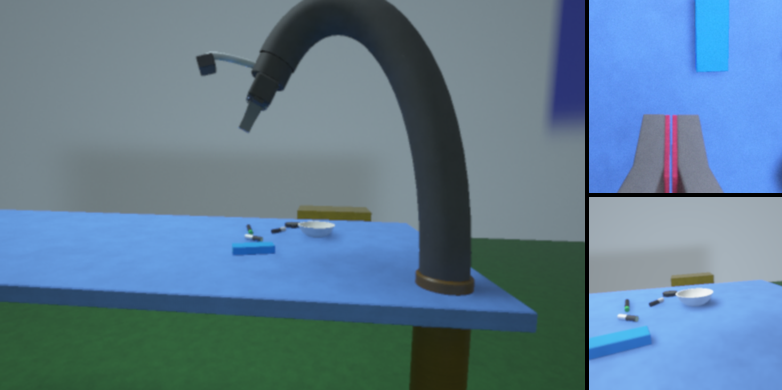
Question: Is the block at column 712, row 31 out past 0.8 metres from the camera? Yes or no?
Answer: No

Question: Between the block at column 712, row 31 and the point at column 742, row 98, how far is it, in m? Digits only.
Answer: 0.104

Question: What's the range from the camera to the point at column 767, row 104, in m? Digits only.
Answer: 0.418

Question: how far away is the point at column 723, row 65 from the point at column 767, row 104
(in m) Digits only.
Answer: 0.088

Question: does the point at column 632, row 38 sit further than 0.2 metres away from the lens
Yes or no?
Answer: Yes

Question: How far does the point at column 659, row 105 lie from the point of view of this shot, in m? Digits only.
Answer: 0.414

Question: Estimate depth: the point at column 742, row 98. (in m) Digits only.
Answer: 0.413

